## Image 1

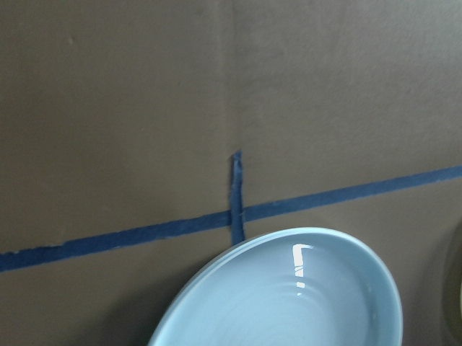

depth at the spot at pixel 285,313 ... 23cm.
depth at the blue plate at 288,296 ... 23cm.
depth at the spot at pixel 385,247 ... 26cm.
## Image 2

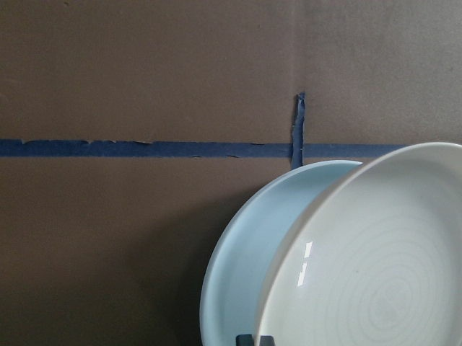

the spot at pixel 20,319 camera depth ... 19cm.
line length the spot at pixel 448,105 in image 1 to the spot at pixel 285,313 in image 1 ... 20cm.
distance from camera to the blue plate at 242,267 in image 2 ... 21cm.
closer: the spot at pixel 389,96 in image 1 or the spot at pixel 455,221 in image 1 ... The spot at pixel 389,96 in image 1.
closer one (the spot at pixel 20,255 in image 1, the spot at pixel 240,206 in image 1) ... The spot at pixel 20,255 in image 1.
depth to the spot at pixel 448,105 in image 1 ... 26cm.
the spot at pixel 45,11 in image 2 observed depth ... 18cm.
